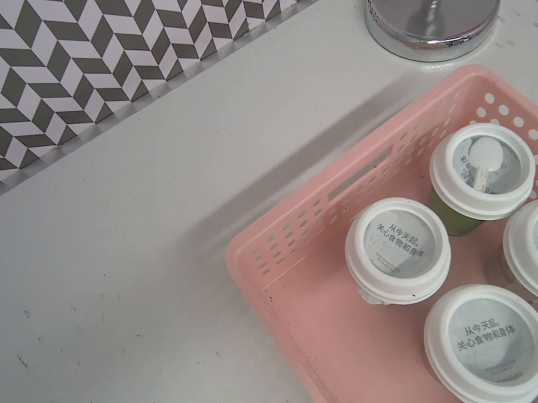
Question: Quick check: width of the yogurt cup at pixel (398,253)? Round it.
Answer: Approximately 0.07 m

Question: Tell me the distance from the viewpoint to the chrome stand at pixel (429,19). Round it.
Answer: Approximately 0.40 m

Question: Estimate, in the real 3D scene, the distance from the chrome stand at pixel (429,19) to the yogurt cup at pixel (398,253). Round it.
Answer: Approximately 0.30 m

